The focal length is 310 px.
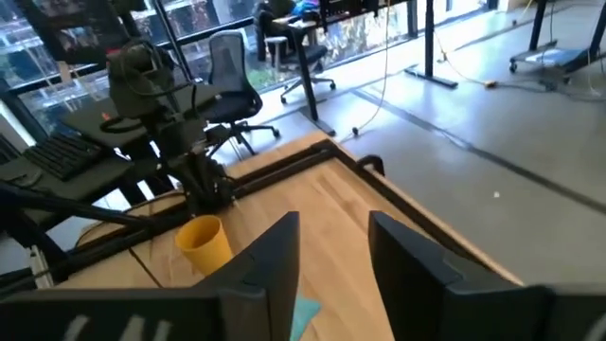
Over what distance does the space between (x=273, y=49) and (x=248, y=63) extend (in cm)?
42.8

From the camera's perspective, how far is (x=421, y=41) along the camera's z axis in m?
4.485

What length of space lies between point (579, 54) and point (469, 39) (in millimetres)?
1571

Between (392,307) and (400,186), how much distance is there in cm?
209.9

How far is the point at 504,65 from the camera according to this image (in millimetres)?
3277

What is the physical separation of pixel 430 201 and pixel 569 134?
1196 millimetres

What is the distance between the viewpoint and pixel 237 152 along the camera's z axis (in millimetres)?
2898

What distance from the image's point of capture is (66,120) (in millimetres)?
1244

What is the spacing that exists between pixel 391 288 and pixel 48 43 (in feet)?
5.088

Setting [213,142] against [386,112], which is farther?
[386,112]

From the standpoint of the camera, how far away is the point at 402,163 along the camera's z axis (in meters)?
2.303

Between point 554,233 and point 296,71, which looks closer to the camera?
point 554,233

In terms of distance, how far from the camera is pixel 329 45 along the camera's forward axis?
13.103 feet

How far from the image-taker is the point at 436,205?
1889mm

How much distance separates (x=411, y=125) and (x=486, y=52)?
6.122 ft

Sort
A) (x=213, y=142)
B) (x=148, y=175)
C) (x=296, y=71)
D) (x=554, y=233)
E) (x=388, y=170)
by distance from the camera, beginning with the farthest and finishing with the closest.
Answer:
(x=296, y=71), (x=388, y=170), (x=554, y=233), (x=148, y=175), (x=213, y=142)

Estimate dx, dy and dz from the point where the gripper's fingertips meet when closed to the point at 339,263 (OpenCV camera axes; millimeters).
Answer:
(49, 158, 487)

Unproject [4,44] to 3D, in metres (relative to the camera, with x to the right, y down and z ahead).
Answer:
(-2.779, -1.165, 2.805)

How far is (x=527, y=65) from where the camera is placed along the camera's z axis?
10.188 feet

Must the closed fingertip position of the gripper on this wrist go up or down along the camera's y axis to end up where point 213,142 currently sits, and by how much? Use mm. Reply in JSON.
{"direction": "up", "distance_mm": 75}

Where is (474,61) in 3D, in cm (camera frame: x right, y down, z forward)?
(191.7, -128.7, 353.4)

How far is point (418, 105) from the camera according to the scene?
117.64 inches

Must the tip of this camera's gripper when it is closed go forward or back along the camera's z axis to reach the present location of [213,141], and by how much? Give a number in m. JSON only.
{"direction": "forward", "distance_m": 0.468}

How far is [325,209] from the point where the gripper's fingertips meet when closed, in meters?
0.624

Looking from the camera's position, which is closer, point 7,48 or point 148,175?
point 148,175

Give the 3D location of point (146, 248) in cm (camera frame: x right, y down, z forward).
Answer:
(-39.3, 18.4, 74.3)

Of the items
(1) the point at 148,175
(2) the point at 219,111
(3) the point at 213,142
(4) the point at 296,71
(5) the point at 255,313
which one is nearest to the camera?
(5) the point at 255,313
